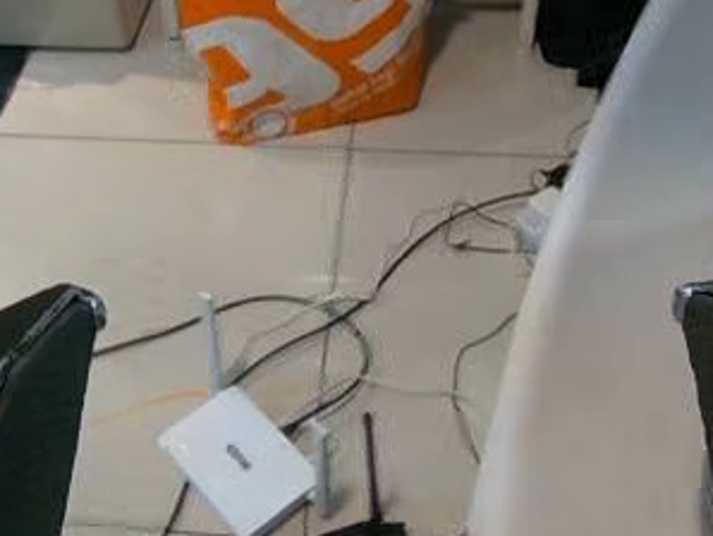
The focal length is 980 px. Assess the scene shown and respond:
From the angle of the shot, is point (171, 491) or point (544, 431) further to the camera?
point (171, 491)

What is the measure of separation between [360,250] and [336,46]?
0.260 meters

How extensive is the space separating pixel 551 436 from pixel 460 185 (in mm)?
718

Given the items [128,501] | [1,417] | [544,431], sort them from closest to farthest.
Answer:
[1,417] < [544,431] < [128,501]

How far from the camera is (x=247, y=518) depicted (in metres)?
0.953

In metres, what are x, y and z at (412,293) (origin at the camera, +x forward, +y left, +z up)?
(1.159, -0.065, -0.027)

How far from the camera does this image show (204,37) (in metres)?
1.191

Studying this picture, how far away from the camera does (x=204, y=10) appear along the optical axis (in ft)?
3.815

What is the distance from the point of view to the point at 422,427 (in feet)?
3.437

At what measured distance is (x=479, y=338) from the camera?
111.9 cm

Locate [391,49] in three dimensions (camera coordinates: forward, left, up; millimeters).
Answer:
(1266, -45, 286)

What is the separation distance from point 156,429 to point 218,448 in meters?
0.086

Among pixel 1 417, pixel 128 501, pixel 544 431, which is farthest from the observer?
pixel 128 501

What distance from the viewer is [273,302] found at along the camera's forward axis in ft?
3.777

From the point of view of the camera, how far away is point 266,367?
109.2 centimetres

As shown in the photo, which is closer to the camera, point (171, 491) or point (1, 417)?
point (1, 417)

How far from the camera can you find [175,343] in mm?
1115

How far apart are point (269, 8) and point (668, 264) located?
698 mm

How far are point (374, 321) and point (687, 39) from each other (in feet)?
2.011

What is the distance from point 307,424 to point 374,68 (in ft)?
1.604

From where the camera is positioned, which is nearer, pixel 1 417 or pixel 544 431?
pixel 1 417

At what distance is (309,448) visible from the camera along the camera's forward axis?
102.9cm

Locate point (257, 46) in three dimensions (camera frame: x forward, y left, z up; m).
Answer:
(1.197, 0.122, 0.275)
